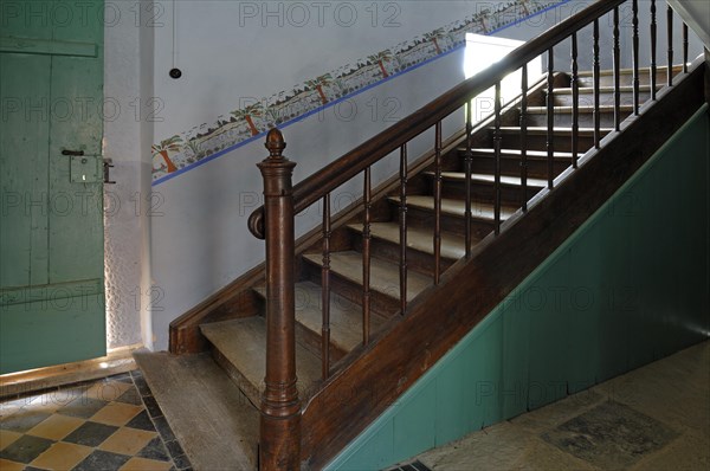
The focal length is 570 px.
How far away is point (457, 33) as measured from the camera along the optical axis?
3791 mm

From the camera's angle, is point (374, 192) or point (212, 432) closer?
point (212, 432)

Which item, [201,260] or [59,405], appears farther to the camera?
[201,260]

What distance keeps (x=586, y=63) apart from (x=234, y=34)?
9.62ft

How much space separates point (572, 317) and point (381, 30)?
2.04 m

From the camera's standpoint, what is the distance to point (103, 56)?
2.95 m

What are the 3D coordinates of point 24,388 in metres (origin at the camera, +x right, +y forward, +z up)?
(-1.57, 2.72, -0.73)

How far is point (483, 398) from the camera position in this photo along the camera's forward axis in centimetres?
233

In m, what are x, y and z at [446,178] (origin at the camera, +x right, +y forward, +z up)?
(0.52, 3.24, 0.32)

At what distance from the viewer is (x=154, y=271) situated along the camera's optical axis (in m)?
2.94

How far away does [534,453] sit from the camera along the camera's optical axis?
7.02 feet

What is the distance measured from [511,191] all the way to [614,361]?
0.96 m

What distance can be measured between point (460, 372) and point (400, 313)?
0.39m

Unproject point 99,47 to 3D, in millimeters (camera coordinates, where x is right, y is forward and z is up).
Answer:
(-1300, 2916, 956)

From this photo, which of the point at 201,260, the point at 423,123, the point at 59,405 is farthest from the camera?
the point at 201,260

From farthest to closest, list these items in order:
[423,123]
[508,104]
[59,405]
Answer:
[508,104] → [59,405] → [423,123]

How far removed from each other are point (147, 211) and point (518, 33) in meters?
2.81

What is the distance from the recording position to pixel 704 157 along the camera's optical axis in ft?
9.74

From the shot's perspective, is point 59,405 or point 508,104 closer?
point 59,405

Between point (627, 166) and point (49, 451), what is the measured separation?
2703 mm

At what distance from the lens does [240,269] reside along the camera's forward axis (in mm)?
3143

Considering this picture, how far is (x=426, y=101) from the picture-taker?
3678 mm

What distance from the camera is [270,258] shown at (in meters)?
1.80
